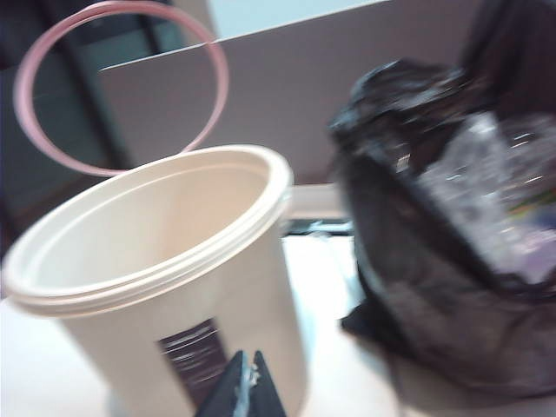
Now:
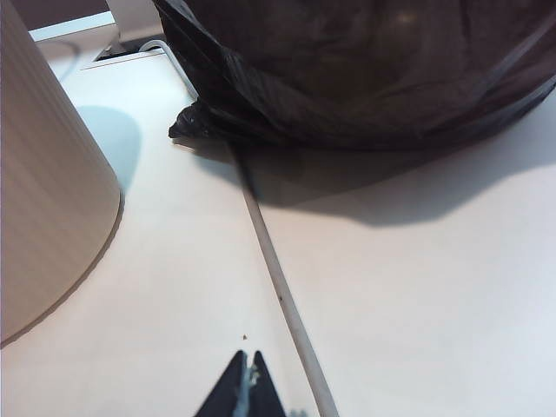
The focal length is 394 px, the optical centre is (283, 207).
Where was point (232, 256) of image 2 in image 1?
out of view
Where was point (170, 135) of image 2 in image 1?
[338, 327]
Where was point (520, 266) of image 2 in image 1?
out of view
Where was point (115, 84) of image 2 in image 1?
[291, 263]
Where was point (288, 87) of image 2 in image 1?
[442, 360]
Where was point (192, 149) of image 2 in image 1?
[353, 342]
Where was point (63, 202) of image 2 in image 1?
[294, 382]
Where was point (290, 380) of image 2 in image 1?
out of view
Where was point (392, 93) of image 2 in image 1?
[503, 384]
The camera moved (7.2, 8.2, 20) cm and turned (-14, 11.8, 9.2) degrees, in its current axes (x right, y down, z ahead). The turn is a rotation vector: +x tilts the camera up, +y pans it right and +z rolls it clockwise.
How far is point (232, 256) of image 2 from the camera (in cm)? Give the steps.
Same point in image 1: out of view, so can't triangulate
Depth by eye ≈ 23.4 cm
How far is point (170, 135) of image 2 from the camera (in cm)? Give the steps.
Same point in image 1: (338, 327)
Lens distortion: small
Corrected for the turn = (338, 327) rotated by (14, -11.8, -9.2) degrees = (266, 223)
Parallax in x = 266 − 170 = 96 px
Pixels from centre = 266 − 283 = -17 px
Depth = (focal length × move right − pixels from centre × move ahead) ÷ parallax = (394 × 7.2 − (-17) × 20) ÷ 96 = (2836.8 − (-340)) ÷ 96 = 3176.8 ÷ 96 = 33.1 cm
